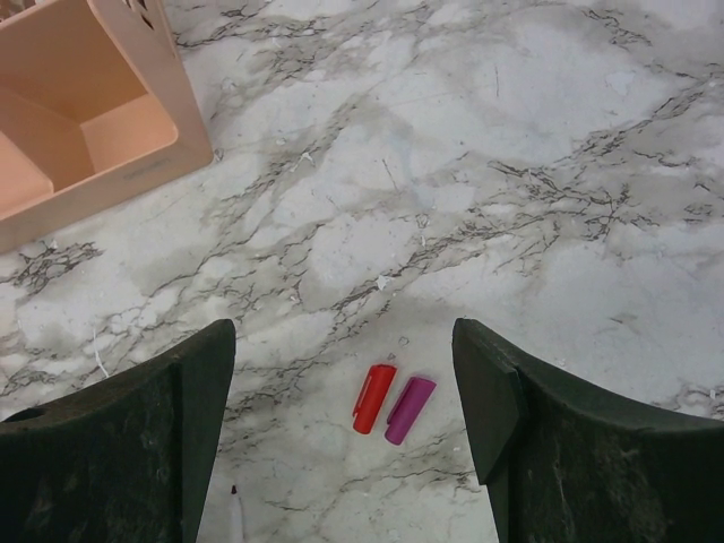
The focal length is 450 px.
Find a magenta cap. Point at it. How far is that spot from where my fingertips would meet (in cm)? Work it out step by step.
Where the fingertips would meet: pixel (343, 328), depth: about 14.9 cm
Magenta cap: pixel (413, 398), depth: about 25.3 cm
Forward = object depth - fingertip depth = 25.3 - 14.9 = 10.4 cm
Right of the fingertips: about 3.5 cm
Down from the fingertips: about 5.3 cm
Distance = sqrt(forward^2 + right^2 + down^2) = sqrt(10.4^2 + 3.5^2 + 5.3^2) = 12.2 cm
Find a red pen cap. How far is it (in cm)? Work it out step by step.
Location: (380, 376)
Edges: (357, 431), (385, 364)
Size in the image = sqrt((385 - 357)^2 + (431 - 364)^2) = 73 px
Real size: about 4.2 cm
Depth = focal length * real size / size in the image = 450 * 4.2 / 73 = 25.9 cm
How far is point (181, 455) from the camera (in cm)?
10.3
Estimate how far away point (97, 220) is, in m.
0.295
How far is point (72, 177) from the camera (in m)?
0.271
